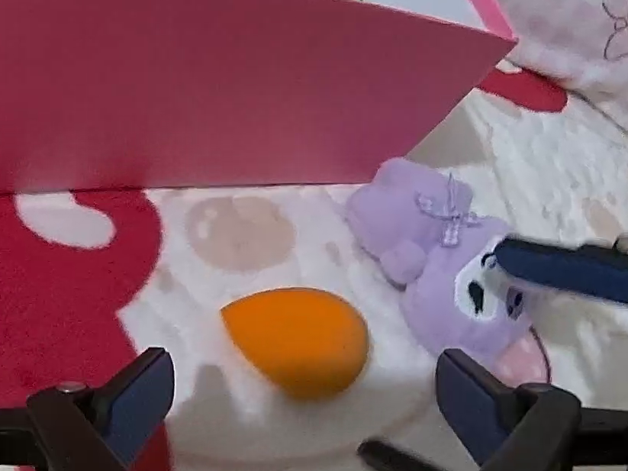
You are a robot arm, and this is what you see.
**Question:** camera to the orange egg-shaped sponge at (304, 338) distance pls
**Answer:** ~19.4 centimetres.

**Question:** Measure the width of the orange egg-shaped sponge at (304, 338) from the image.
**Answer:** ~4.7 centimetres.

